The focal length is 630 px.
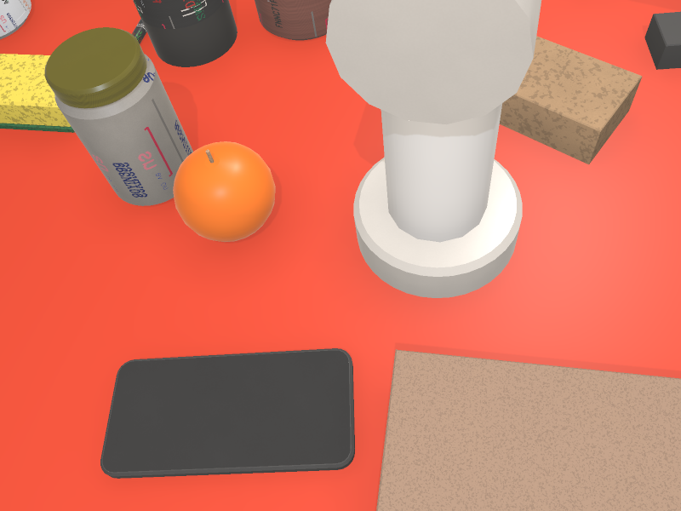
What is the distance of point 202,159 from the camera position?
15.85 inches

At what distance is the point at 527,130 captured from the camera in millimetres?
458

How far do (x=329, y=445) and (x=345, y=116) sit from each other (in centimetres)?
26.1

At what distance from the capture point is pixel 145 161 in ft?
1.391

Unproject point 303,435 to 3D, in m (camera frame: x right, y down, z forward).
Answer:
(-0.021, 0.102, 0.355)

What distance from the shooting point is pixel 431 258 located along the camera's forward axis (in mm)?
377

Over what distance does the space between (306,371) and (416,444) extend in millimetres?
95

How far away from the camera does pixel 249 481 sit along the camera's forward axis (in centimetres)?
35.3

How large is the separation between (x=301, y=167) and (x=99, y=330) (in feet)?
0.604

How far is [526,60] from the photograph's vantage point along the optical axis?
238 millimetres

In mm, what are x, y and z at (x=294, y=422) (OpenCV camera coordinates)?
(-27, 96, 360)

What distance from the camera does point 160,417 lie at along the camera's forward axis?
370 millimetres

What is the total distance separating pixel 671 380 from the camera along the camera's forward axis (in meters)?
0.307

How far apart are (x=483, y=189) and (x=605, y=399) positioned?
0.421 feet

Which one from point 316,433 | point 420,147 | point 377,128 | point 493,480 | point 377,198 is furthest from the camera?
point 377,128

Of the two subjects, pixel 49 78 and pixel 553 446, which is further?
pixel 49 78

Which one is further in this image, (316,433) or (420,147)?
(316,433)

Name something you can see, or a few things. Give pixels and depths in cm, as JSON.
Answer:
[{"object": "box", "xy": [569, 100], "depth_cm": 43.1}, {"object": "jar", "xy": [119, 112], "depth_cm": 38.6}, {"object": "phone", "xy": [231, 415], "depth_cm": 36.6}]
